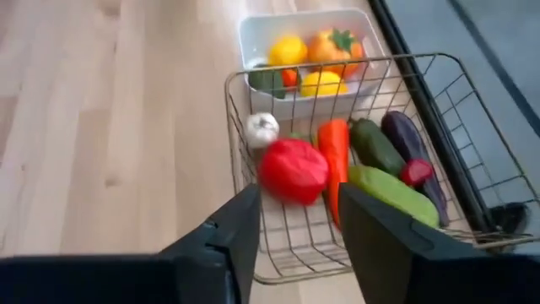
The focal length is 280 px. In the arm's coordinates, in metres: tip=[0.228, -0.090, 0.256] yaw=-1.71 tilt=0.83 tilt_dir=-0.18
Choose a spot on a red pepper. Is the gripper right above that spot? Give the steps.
Red pepper: pixel (293, 169)
Going straight down, the gripper lands at: (266, 262)
Error right in the image ≈ 0.025 m
Error up in the image ≈ 0.092 m
Image right, in the arm's axes = (cos(yaw), sin(yaw)) = (cos(-1.71), sin(-1.71)) = (-0.139, -0.990)
Image up, in the arm's axes = (-sin(yaw), cos(yaw)) = (0.990, -0.139)
Move = error right × image right + error up × image up = 0.025 × (-0.139, -0.990) + 0.092 × (0.990, -0.139) = (0.088, -0.038) m
Target = tip + move = (0.228, -0.090) + (0.088, -0.038) = (0.316, -0.128) m
Length of the move = √(0.088² + (-0.038)²) = 0.096 m
Lined up (within 0.02 m)? 0.096 ≥ 0.02, so no
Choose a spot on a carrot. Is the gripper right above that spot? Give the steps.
Carrot: pixel (332, 134)
Going straight down, the gripper lands at: (266, 262)
Error right in the image ≈ 0.082 m
Error up in the image ≈ 0.151 m
Image right, in the arm's axes = (cos(yaw), sin(yaw)) = (cos(-1.71), sin(-1.71)) = (-0.139, -0.990)
Image up, in the arm's axes = (-sin(yaw), cos(yaw)) = (0.990, -0.139)
Move = error right × image right + error up × image up = 0.082 × (-0.139, -0.990) + 0.151 × (0.990, -0.139) = (0.138, -0.102) m
Target = tip + move = (0.228, -0.090) + (0.138, -0.102) = (0.366, -0.192) m
Length of the move = √(0.138² + (-0.102)²) = 0.172 m
Lined up (within 0.02 m)? 0.172 ≥ 0.02, so no
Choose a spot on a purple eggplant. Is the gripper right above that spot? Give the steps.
Purple eggplant: pixel (398, 127)
Going straight down, the gripper lands at: (266, 262)
Error right in the image ≈ 0.178 m
Error up in the image ≈ 0.170 m
Image right, in the arm's axes = (cos(yaw), sin(yaw)) = (cos(-1.71), sin(-1.71)) = (-0.139, -0.990)
Image up, in the arm's axes = (-sin(yaw), cos(yaw)) = (0.990, -0.139)
Move = error right × image right + error up × image up = 0.178 × (-0.139, -0.990) + 0.170 × (0.990, -0.139) = (0.144, -0.200) m
Target = tip + move = (0.228, -0.090) + (0.144, -0.200) = (0.372, -0.290) m
Length of the move = √(0.144² + (-0.200)²) = 0.246 m
Lined up (within 0.02 m)? 0.246 ≥ 0.02, so no
